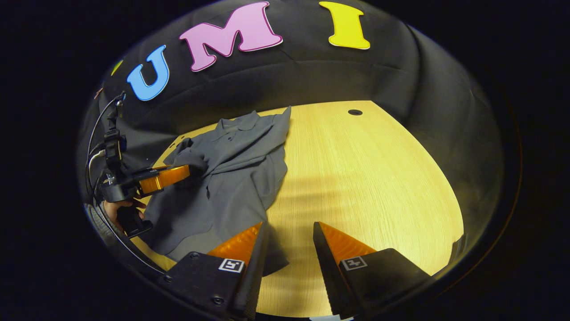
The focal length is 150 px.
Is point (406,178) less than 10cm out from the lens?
No.
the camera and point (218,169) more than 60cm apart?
No.
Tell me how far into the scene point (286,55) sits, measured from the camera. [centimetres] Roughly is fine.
34cm.
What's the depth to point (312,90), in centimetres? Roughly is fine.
48cm.
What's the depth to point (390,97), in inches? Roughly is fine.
17in.
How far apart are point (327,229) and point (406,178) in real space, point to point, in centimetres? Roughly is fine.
22cm.
